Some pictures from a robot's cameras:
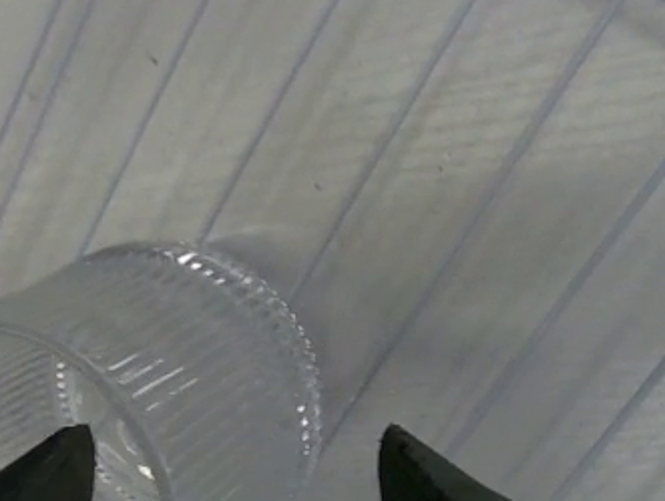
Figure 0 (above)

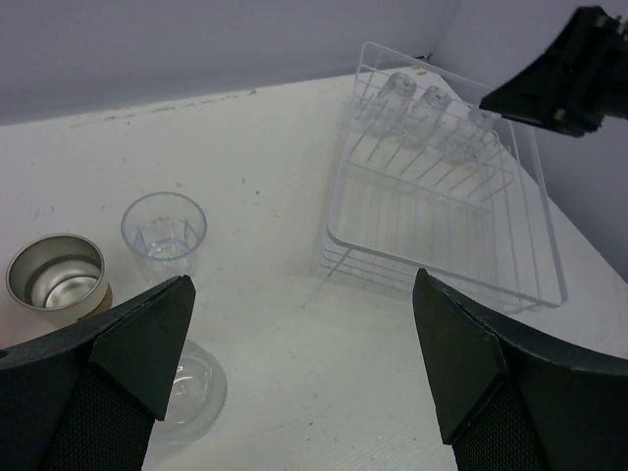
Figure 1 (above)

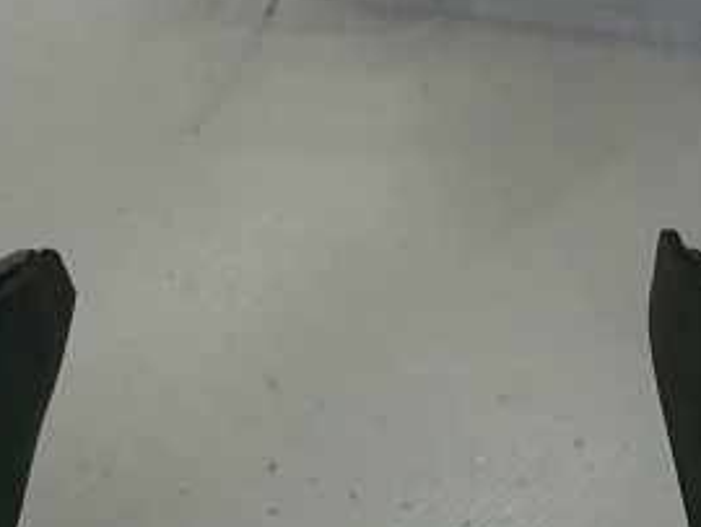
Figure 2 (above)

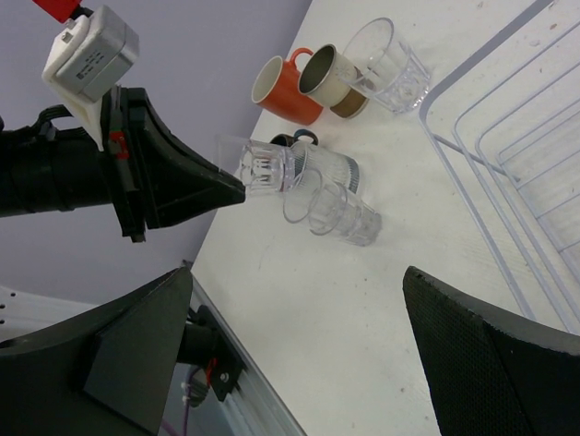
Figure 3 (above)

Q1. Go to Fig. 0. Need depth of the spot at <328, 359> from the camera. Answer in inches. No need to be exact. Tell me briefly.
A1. Seen from the camera, the spot at <328, 359> lies at a depth of 9 inches.

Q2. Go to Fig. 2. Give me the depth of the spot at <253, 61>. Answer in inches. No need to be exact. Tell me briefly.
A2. The z-distance from the camera to the spot at <253, 61> is 17 inches.

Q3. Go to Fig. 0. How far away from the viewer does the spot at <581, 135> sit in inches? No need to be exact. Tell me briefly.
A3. Looking through the camera, the spot at <581, 135> is about 9 inches away.

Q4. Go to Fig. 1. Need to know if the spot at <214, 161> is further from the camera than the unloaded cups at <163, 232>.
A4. Yes.

